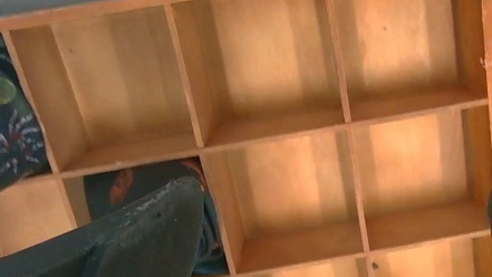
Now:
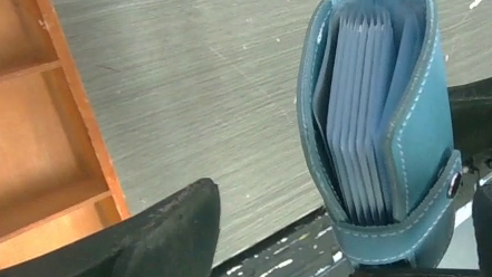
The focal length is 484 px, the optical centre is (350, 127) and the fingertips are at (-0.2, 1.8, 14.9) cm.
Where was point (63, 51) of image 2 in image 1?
out of view
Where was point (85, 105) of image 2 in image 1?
out of view
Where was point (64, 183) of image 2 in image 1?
[452, 202]
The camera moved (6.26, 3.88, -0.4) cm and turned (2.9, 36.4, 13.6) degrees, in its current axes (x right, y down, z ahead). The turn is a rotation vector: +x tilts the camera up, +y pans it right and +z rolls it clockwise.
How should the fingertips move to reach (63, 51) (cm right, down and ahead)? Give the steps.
Match in image 1: out of view, so can't triangulate
Depth by eye ≈ 27.2 cm
Right of the camera ≈ -16.4 cm
Down from the camera ≈ -4.3 cm
Offset = (right, down, depth) − fingertips = (-16.4, -4.3, 27.2) − (-0.2, 1.8, 14.9) = (-16.2, -6.1, 12.3) cm
If I closed now, would that point be between the fingertips? no
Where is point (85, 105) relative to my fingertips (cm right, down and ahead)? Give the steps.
Match in image 1: out of view, so can't triangulate
Depth by eye ≈ 28.4 cm
Right of the camera ≈ -15.7 cm
Down from the camera ≈ -1.3 cm
Offset = (right, down, depth) − fingertips = (-15.7, -1.3, 28.4) − (-0.2, 1.8, 14.9) = (-15.5, -3.1, 13.5) cm
If I closed now, would that point be between the fingertips? no
